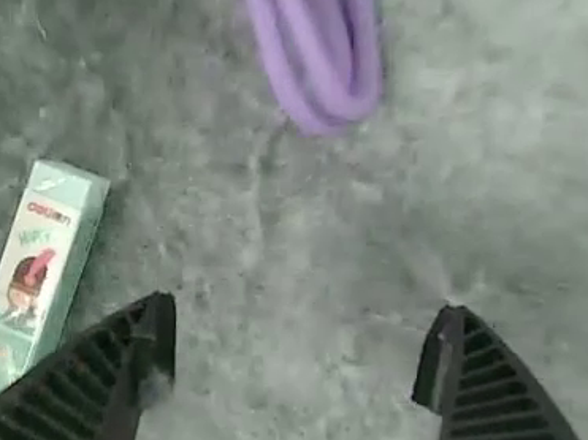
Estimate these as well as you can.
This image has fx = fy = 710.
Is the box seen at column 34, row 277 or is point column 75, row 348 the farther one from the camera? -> The box seen at column 34, row 277 sits farther back.
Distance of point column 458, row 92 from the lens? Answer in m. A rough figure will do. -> About 0.18m from the camera.
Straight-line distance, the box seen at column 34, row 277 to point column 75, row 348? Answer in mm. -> Best guess: 71mm.
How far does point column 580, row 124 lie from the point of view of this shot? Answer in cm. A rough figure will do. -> It's 18cm away.
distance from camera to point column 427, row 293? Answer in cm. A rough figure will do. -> Estimated at 18cm.
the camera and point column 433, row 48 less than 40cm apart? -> Yes
